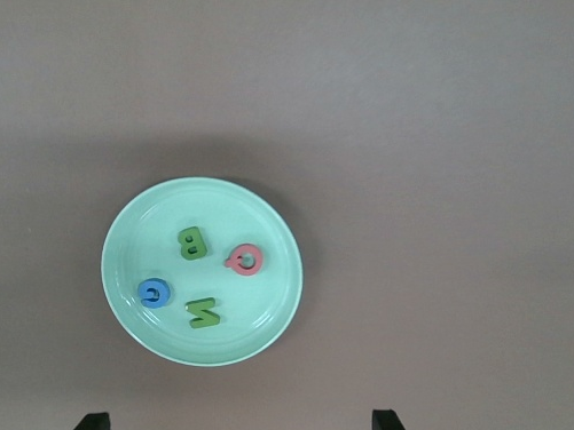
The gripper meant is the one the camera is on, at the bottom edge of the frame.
Q: What is the separation between the fingertips and the plate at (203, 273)? [centimeters]
A: 30.2 centimeters
